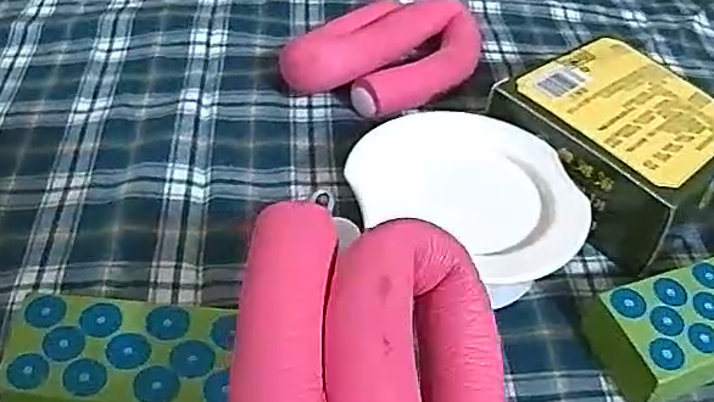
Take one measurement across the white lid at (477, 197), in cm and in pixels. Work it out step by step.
Physical span ≈ 6.6 cm
Edges: (369, 133), (575, 255)
Apparent span = √((575 - 369)² + (255 - 133)²) = 239 px
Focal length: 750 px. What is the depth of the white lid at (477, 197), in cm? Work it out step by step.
Distance from the camera = focal length × physical span / apparent span = 750 × 6.6 / 239 = 20.7 cm
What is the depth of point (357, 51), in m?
0.240
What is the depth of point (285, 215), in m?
0.124
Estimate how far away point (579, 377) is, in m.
0.183
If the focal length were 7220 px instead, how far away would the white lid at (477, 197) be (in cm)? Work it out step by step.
Distance from the camera = focal length × physical span / apparent span = 7220 × 6.6 / 239 = 199.4 cm
